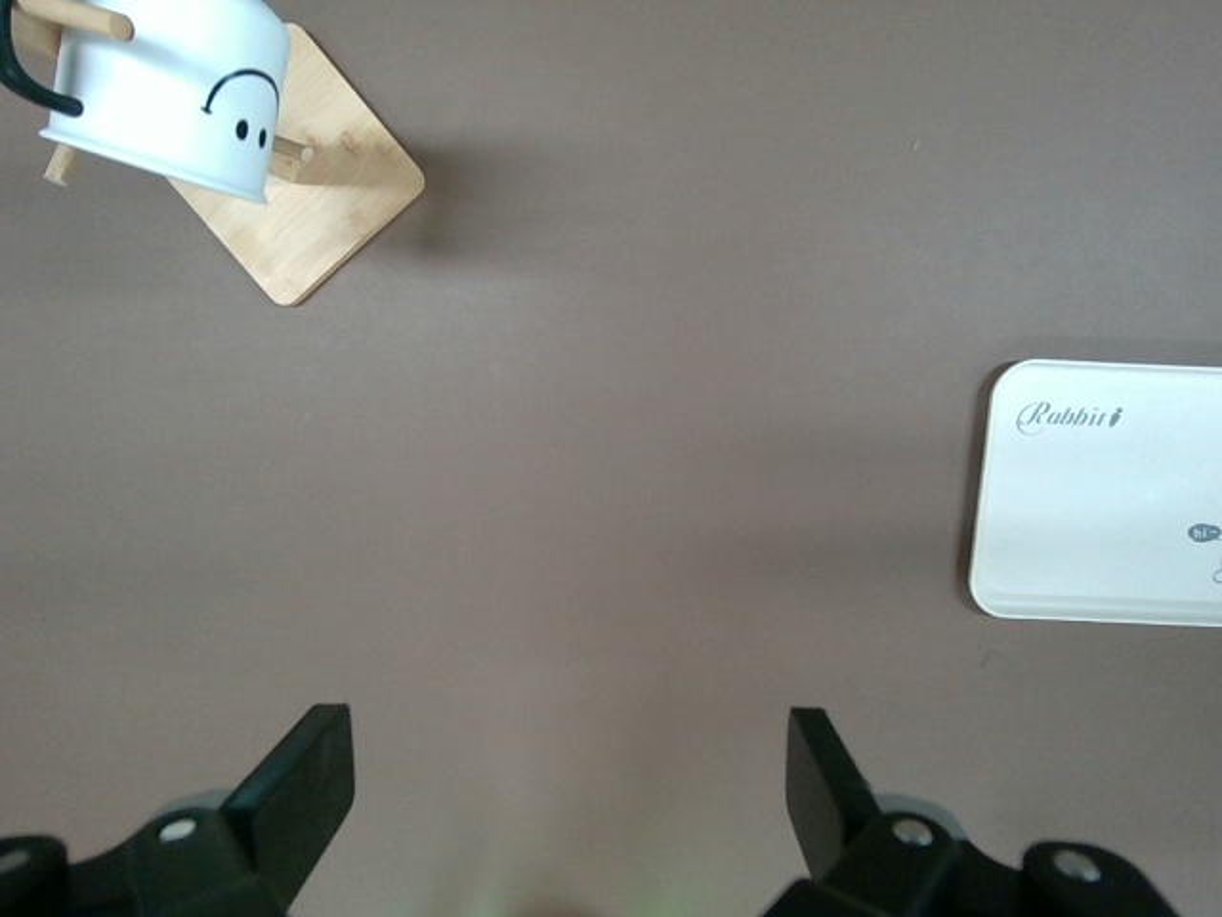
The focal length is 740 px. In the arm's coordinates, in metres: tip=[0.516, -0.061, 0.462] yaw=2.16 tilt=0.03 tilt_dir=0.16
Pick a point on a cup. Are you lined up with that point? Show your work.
Cup: at (182, 96)
Spot straight below the gripper: (612, 476)
Gap right in the picture ≈ -0.178 m
Gap up in the picture ≈ 0.208 m
Picture right, in the arm's axes = (cos(yaw), sin(yaw)) = (cos(2.16), sin(2.16)) = (-0.556, 0.831)
Picture up, in the arm's axes = (-sin(yaw), cos(yaw)) = (-0.831, -0.556)
Move = gap right × picture right + gap up × picture up = -0.178 × (-0.556, 0.831) + 0.208 × (-0.831, -0.556) = (-0.074, -0.264) m
New position = tip + move = (0.516, -0.061) + (-0.074, -0.264) = (0.442, -0.325) m
Distance to move = √((-0.074)² + (-0.264)²) = 0.274 m
Lined up (within 0.02 m)? 0.274 ≥ 0.02, so no
